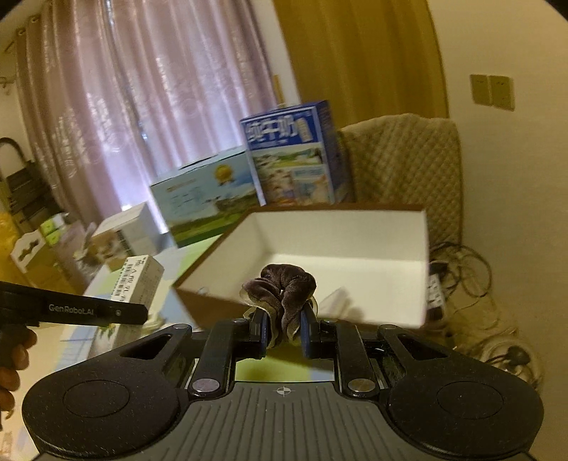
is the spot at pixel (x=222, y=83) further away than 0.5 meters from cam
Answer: Yes
